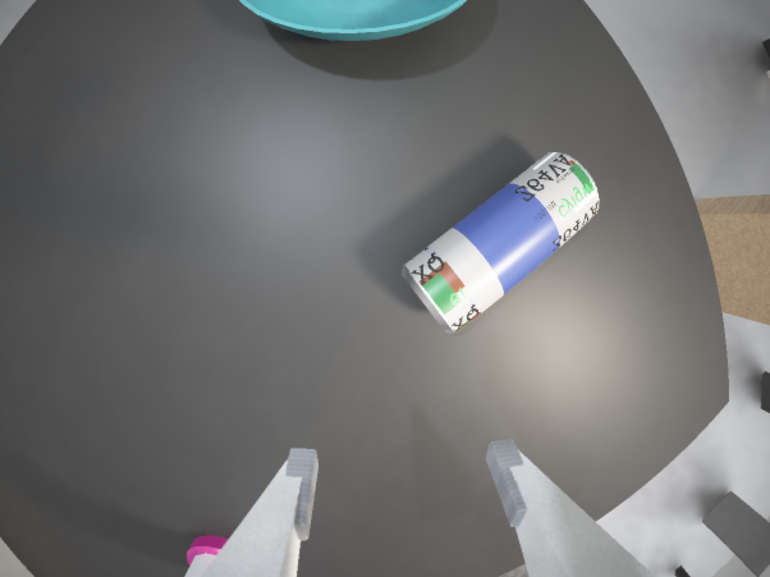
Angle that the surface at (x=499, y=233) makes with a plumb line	67 degrees
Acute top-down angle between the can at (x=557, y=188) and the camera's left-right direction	38 degrees
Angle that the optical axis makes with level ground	82 degrees
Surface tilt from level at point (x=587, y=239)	0 degrees
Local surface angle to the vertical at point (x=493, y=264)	89 degrees
